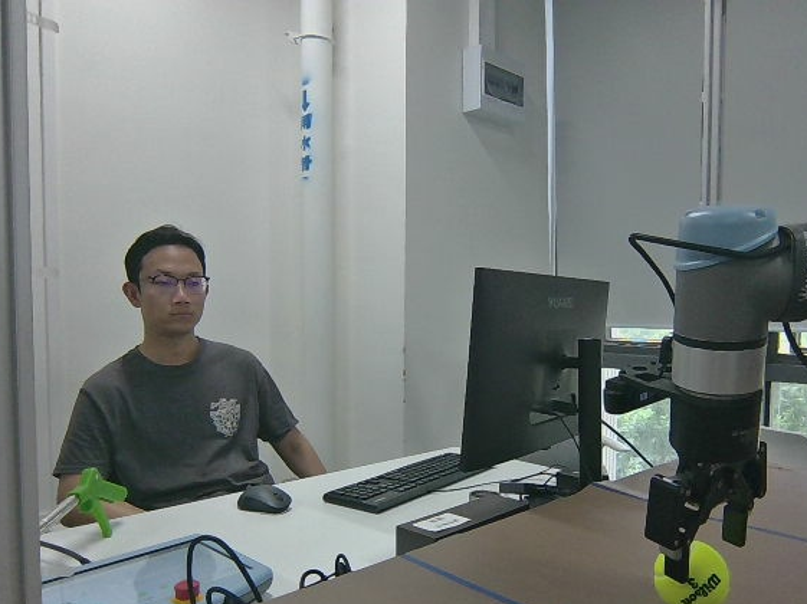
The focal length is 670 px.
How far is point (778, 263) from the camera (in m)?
0.519
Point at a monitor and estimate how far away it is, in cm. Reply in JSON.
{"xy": [532, 365], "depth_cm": 115.1}
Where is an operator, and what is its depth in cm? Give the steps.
Position in the image: (176, 396)
Edges: (61, 448), (241, 349)
Size in the image = √((241 - 61)² + (448 - 349)²) = 205 px
Physical size ≈ 48.1 cm
Distance = focal length × physical size / size in the image = 670 × 48.1 / 205 = 157.2 cm
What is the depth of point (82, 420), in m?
1.489
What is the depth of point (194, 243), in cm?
162.4
